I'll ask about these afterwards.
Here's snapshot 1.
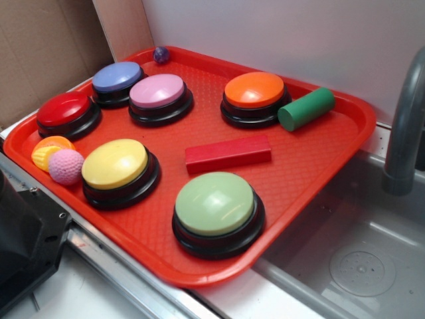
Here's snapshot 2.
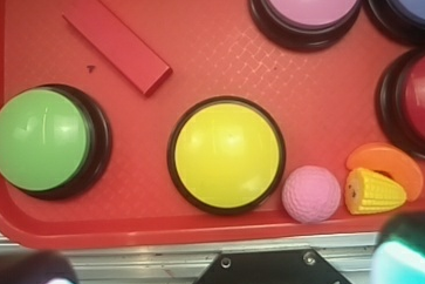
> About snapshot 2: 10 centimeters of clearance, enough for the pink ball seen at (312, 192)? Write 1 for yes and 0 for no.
1
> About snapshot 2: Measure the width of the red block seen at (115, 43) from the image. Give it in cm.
The red block seen at (115, 43) has a width of 3.0 centimeters.
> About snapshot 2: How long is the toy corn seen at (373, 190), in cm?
The longest measurement of the toy corn seen at (373, 190) is around 4.4 centimeters.
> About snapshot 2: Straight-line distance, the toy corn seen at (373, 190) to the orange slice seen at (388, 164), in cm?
The orange slice seen at (388, 164) lies at a distance from the toy corn seen at (373, 190) of about 2.5 centimeters.
